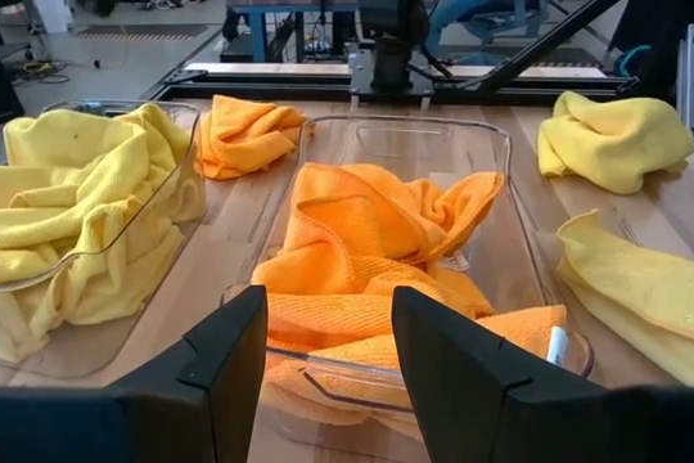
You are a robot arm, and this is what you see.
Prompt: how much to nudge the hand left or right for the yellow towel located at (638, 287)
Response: The left/right displacement of the yellow towel located at (638, 287) relative to the tool tip is 0.239m to the right.

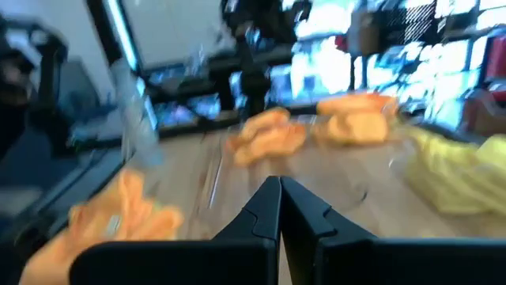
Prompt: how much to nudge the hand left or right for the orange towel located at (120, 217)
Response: The left/right displacement of the orange towel located at (120, 217) relative to the tool tip is 0.187m to the left.

